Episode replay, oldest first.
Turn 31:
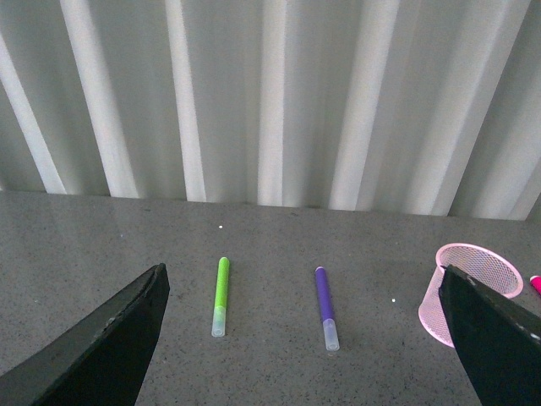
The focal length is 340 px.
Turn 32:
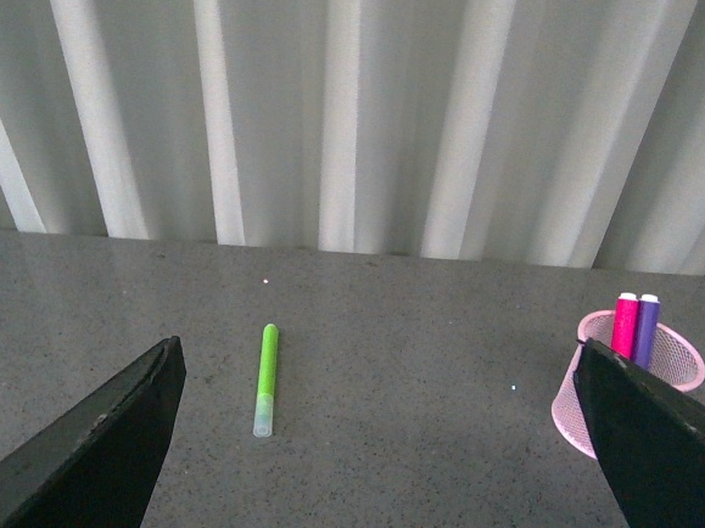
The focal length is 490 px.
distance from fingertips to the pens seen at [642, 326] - 34.7 centimeters
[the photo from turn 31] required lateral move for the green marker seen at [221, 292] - left
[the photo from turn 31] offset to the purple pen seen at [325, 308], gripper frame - 6.5 centimeters to the right, 26.9 centimeters down and 24.3 centimeters forward
